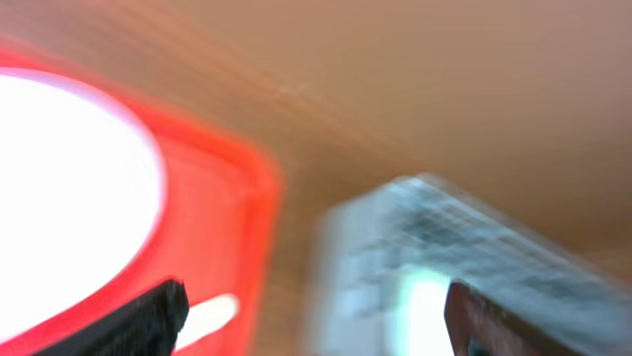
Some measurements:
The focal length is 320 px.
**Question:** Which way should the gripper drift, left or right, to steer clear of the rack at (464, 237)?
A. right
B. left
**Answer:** B

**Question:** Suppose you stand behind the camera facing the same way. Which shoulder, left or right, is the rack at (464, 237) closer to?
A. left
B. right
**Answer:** B

